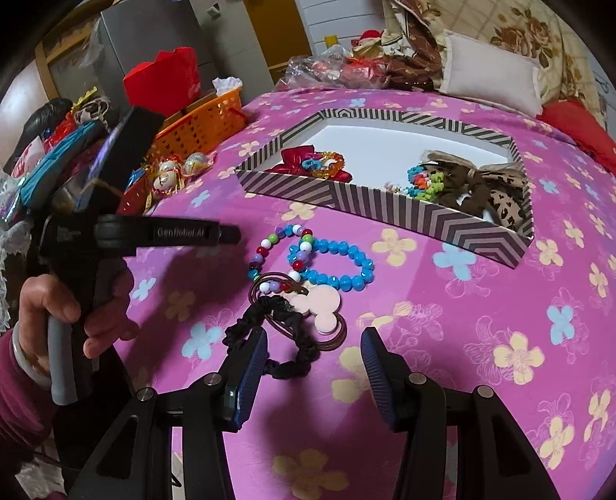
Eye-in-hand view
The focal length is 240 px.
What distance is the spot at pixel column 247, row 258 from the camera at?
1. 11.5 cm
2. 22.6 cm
2
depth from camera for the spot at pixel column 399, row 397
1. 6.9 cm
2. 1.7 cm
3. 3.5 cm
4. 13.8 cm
1
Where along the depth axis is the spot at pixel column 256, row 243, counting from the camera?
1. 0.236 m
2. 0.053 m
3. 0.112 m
1
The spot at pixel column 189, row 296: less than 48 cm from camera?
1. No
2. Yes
2
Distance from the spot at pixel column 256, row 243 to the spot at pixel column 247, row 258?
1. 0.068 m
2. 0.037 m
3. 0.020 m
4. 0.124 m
3
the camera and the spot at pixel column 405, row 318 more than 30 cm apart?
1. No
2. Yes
1
